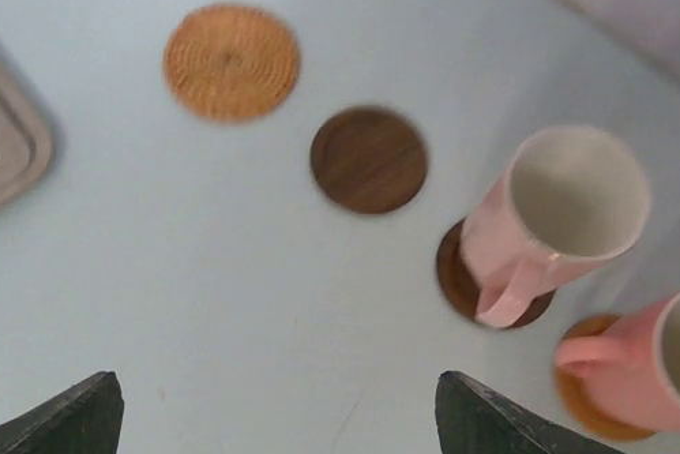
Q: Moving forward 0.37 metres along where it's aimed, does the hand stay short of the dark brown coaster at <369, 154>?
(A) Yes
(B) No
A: B
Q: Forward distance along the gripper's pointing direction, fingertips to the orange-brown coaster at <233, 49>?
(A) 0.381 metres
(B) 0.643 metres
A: A
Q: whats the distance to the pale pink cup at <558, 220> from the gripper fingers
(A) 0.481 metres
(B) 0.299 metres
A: B
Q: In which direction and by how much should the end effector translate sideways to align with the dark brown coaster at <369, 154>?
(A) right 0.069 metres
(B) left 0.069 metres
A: A
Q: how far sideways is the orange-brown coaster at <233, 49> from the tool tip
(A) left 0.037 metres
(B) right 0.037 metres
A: A
